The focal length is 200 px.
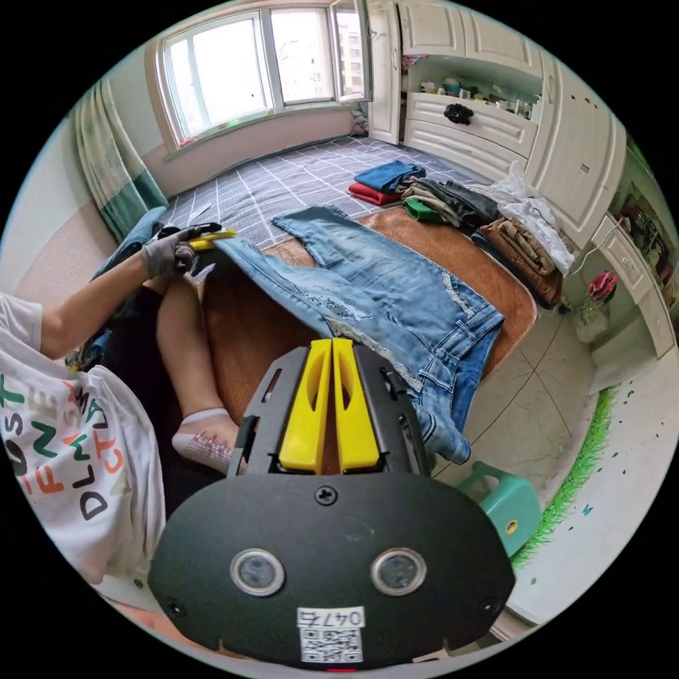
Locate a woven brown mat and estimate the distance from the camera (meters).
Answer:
(480, 262), 0.488 meters

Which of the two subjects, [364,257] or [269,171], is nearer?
[364,257]

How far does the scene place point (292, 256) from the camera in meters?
0.513

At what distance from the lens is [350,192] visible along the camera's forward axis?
68.0 centimetres

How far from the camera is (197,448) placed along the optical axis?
24.3cm

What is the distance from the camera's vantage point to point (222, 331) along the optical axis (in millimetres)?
404

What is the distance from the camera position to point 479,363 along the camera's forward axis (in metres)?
0.342

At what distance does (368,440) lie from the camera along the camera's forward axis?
0.065 metres

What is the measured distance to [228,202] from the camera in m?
0.757

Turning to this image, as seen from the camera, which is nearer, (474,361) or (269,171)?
(474,361)

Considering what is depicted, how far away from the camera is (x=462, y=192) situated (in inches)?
20.66

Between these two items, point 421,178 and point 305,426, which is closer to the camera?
point 305,426

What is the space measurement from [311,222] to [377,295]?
0.389 metres

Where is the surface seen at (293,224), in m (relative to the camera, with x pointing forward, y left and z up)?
(0.591, 0.165, 0.404)

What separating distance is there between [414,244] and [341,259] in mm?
231

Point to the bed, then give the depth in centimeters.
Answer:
(283, 184), 79.5 centimeters

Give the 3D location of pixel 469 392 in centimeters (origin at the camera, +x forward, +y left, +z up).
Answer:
(31.2, -23.2, -8.7)

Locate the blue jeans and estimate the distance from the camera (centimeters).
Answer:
[396,297], 42.0 centimeters

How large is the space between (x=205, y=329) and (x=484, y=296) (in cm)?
69.1

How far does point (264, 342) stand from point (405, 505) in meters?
0.393
